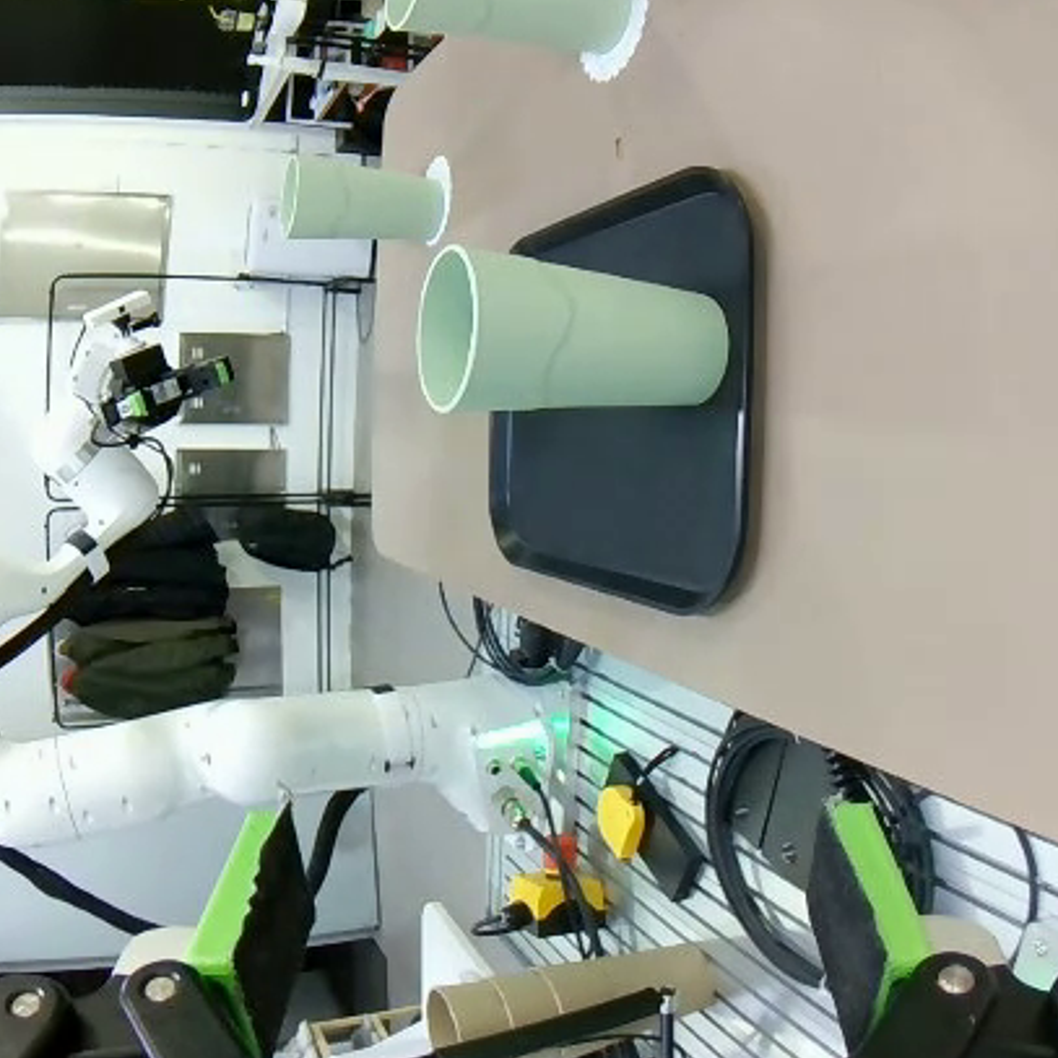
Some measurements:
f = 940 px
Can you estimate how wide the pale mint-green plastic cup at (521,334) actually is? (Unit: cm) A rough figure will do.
around 7 cm
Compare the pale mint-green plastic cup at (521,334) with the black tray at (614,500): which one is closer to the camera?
the pale mint-green plastic cup
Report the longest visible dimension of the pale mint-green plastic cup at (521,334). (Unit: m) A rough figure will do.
around 0.17 m
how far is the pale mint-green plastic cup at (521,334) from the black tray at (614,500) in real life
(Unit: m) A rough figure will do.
around 0.21 m
